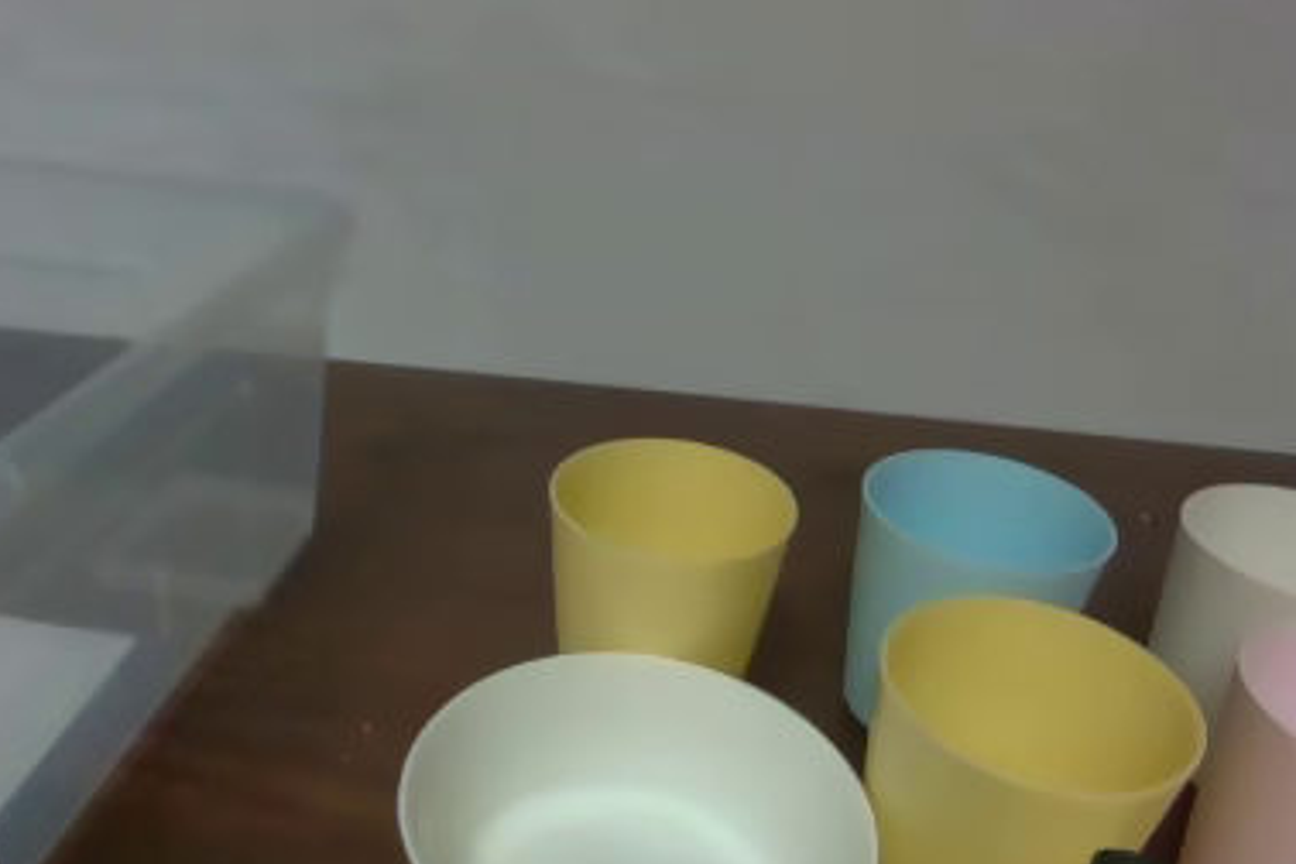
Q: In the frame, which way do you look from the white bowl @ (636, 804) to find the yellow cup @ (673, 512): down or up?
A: Up.
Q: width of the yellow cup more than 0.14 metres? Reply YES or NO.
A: NO.
